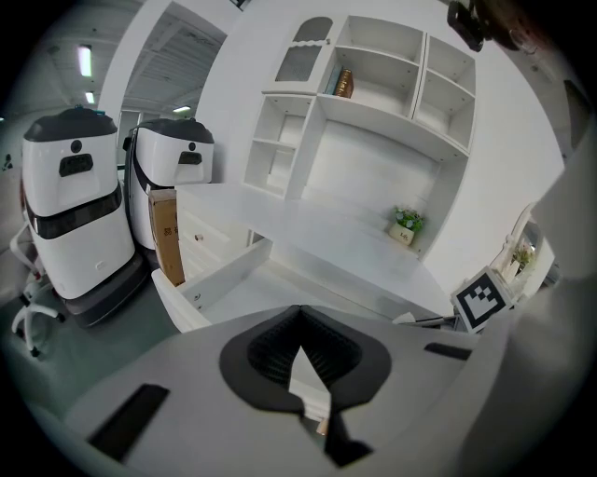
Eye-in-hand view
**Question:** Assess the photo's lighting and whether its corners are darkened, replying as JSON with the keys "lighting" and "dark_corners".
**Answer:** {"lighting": "bright indoor lighting", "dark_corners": true}

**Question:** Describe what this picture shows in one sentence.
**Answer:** A fisheye view from a gripper shows a white desk with an open drawer, shelves above it and a small potted plant on top, with two white and black robot-like machines standing to the left.

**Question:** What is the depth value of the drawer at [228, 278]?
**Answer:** ~0.271 m

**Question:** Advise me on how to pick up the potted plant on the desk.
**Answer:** Grip it gently by the pot rather than the leaves, and keep it upright as you lift.

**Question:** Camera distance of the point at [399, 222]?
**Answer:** ~0.618 m

